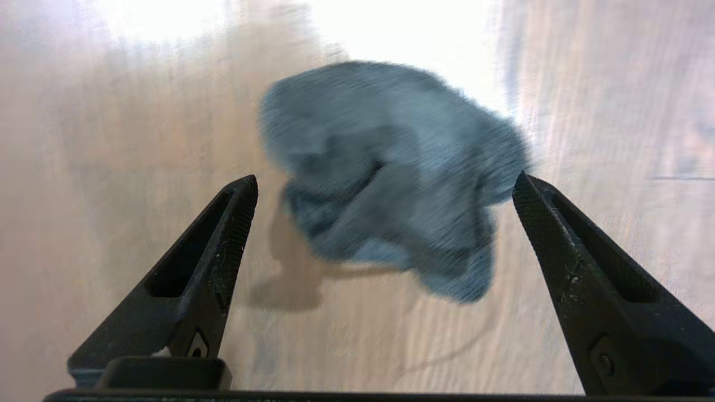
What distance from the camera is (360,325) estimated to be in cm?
27.1

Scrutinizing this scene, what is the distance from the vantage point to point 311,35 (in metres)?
0.215

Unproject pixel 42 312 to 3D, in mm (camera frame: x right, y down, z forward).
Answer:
(-238, 87, 268)

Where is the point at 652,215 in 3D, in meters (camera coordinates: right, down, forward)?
(0.208, 0.012, 0.248)

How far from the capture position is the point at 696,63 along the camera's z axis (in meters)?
0.222

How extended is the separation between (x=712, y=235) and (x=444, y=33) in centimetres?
24.5

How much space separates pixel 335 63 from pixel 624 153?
199 millimetres

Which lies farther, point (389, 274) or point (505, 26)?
point (389, 274)

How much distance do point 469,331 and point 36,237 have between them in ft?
1.057

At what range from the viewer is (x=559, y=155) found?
0.236 metres

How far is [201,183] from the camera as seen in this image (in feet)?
0.789

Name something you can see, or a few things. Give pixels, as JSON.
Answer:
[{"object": "cloth", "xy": [385, 185]}]

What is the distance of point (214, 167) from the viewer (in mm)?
237

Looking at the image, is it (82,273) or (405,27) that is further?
(82,273)

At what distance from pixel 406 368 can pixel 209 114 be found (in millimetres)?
237

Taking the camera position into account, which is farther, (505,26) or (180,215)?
(180,215)

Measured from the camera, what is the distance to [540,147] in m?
0.234

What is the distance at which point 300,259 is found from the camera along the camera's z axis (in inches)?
10.07
